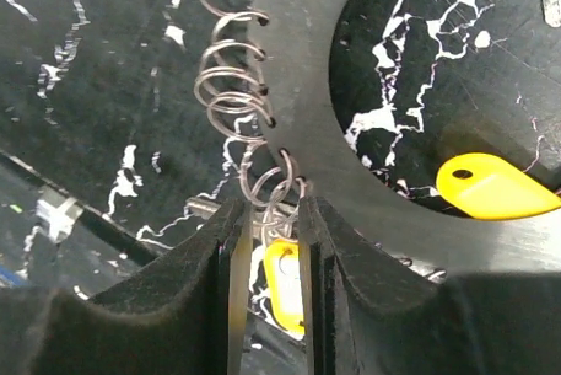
If the camera had to face away from the yellow tag at [479, 183], which way would it rotate, right or left?
left
Rotate the picture 90 degrees anticlockwise: which edge, bottom or top, is the yellow tag at [479, 183] now closer to?
top
